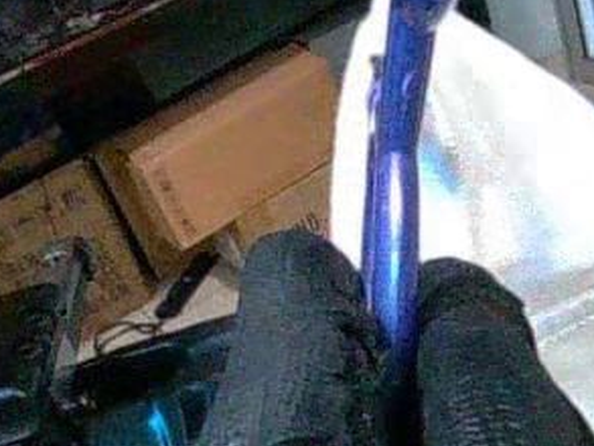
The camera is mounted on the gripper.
camera distance: the spot at pixel (19,317) less than the spot at pixel (408,193)? Answer in JSON. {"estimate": false}
What is the depth value of the spot at pixel (449,317)? Give it in cm. Answer in JSON. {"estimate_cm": 7.9}
What's the spatial distance between the spot at pixel (408,193) and the spot at pixel (461,343)? Give it in cm. Answer in JSON. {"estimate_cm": 1.9}
Tell me the distance from the camera to the spot at pixel (63,367). Give it in cm. Answer in JSON. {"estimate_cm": 15.2}
Give me the range from the camera to the spot at pixel (388,294). Give it in cm. Answer in JSON. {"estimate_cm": 8.2}
Depth estimate for the spot at pixel (406,153), please. Give it in cm. Answer in JSON. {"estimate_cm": 8.7}
Can you tell if the spot at pixel (461,343) is more than 4 cm away from the camera? Answer in JSON. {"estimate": true}
